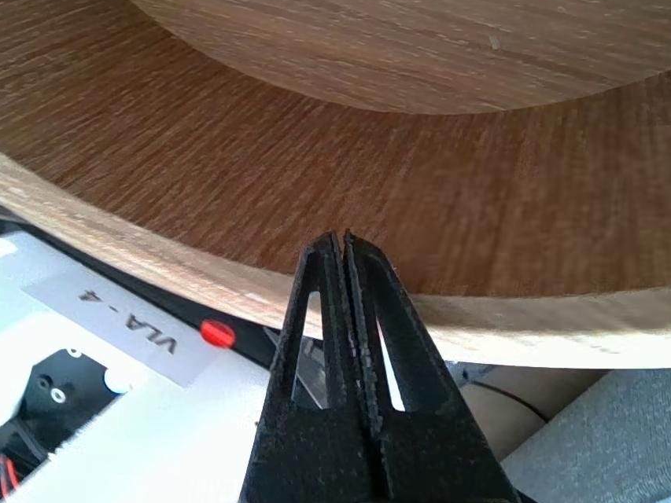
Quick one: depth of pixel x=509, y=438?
36.3 inches
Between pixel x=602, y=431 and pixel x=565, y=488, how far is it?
3.6 inches
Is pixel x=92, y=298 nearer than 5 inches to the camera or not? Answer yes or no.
No
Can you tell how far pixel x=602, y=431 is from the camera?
26.6 inches
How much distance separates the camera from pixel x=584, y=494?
25.2 inches
